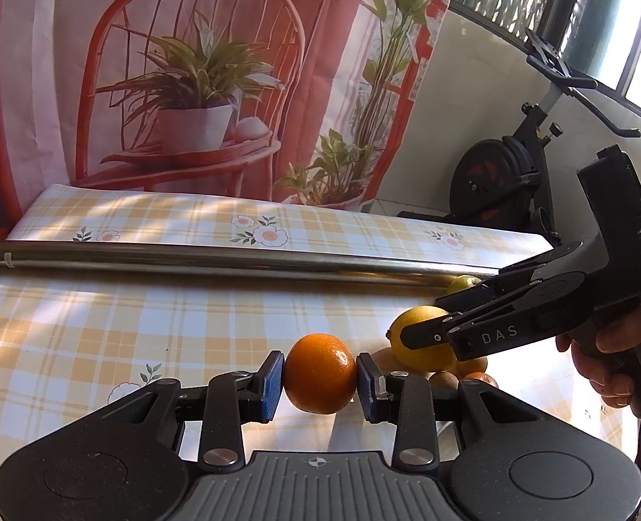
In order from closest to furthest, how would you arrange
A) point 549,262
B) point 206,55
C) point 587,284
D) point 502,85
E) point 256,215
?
point 587,284, point 549,262, point 256,215, point 206,55, point 502,85

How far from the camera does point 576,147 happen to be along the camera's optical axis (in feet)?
3.352

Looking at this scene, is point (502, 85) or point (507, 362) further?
point (502, 85)

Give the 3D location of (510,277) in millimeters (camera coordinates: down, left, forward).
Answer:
(11, -150, 232)

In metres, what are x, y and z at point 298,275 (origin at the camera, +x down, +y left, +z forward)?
(0.013, 0.021, 0.307)

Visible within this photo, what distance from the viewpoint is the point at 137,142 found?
0.450 metres

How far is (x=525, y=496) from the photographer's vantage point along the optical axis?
0.040m

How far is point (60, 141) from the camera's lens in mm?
347

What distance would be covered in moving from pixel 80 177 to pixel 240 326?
0.389 m

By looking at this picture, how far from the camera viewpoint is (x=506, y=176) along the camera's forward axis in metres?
1.122

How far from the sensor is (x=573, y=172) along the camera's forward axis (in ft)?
3.458

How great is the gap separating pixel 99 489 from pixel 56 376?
211 millimetres

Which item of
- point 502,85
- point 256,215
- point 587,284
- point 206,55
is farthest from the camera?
point 502,85

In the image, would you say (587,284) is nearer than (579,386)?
Yes

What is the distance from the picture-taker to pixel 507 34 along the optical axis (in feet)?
3.718

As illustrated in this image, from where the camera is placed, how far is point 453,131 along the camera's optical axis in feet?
4.493

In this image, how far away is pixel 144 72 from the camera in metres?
0.379

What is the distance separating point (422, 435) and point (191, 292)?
252 mm

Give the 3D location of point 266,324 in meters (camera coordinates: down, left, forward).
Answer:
(0.054, 0.045, 0.272)

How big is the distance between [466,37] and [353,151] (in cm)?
88.4

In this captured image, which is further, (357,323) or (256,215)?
(256,215)

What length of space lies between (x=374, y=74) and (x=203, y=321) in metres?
0.742

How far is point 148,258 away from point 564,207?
57.23 inches
